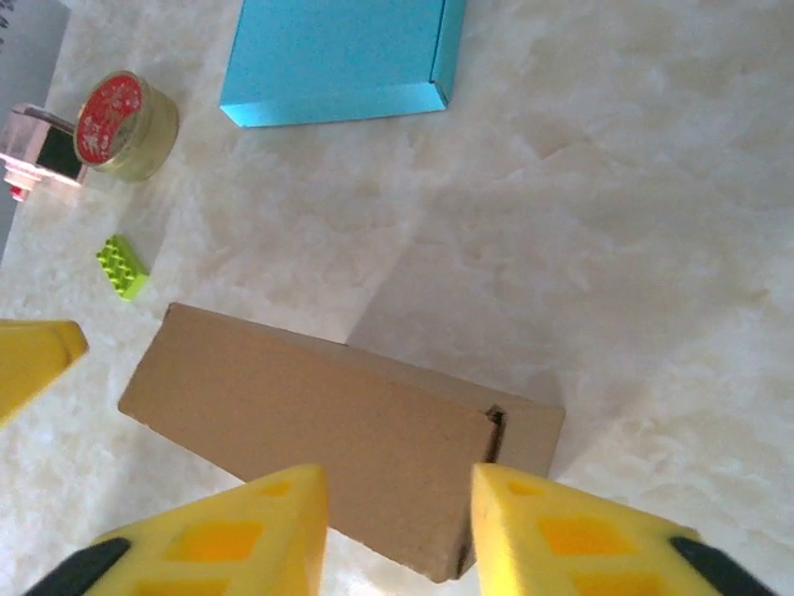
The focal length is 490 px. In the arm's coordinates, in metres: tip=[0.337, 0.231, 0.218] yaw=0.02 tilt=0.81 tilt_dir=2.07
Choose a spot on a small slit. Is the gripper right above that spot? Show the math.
Small slit: pixel (496, 428)
Where the gripper would land: (539, 450)
Gap right in the image ≈ 0.005 m (measured in the arm's xy plane; from this camera angle, the point appears left of the landing spot)
Gap up in the image ≈ 0.011 m
Image right, in the arm's axes = (cos(yaw), sin(yaw)) = (cos(0.02), sin(0.02)) = (1.000, 0.020)
Image up, in the arm's axes = (-sin(yaw), cos(yaw)) = (-0.020, 1.000)
Move = gap right × image right + gap up × image up = 0.005 × (1.000, 0.020) + 0.011 × (-0.020, 1.000) = (0.005, 0.011) m
New position = tip + move = (0.337, 0.231) + (0.005, 0.011) = (0.342, 0.242) m
Length of the move = √(0.005² + 0.011²) = 0.012 m
Lined up (within 0.02 m)? 0.012 < 0.02, so yes
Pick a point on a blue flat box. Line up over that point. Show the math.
Blue flat box: pixel (341, 56)
Where the gripper would land: (539, 450)
Gap right in the image ≈ -0.125 m
Gap up in the image ≈ 0.277 m
Image right, in the arm's axes = (cos(yaw), sin(yaw)) = (cos(0.02), sin(0.02)) = (1.000, 0.020)
Image up, in the arm's axes = (-sin(yaw), cos(yaw)) = (-0.020, 1.000)
Move = gap right × image right + gap up × image up = -0.125 × (1.000, 0.020) + 0.277 × (-0.020, 1.000) = (-0.131, 0.275) m
New position = tip + move = (0.337, 0.231) + (-0.131, 0.275) = (0.206, 0.506) m
Length of the move = √((-0.131)² + 0.275²) = 0.305 m
Lined up to begin with (within 0.02 m)? 0.305 ≥ 0.02, so no
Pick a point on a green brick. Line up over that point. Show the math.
Green brick: pixel (122, 266)
Where the gripper would land: (539, 450)
Gap right in the image ≈ -0.368 m
Gap up in the image ≈ 0.154 m
Image right, in the arm's axes = (cos(yaw), sin(yaw)) = (cos(0.02), sin(0.02)) = (1.000, 0.020)
Image up, in the arm's axes = (-sin(yaw), cos(yaw)) = (-0.020, 1.000)
Move = gap right × image right + gap up × image up = -0.368 × (1.000, 0.020) + 0.154 × (-0.020, 1.000) = (-0.371, 0.147) m
New position = tip + move = (0.337, 0.231) + (-0.371, 0.147) = (-0.034, 0.378) m
Length of the move = √((-0.371)² + 0.147²) = 0.399 m
Lined up to begin with (within 0.02 m)? 0.399 ≥ 0.02, so no
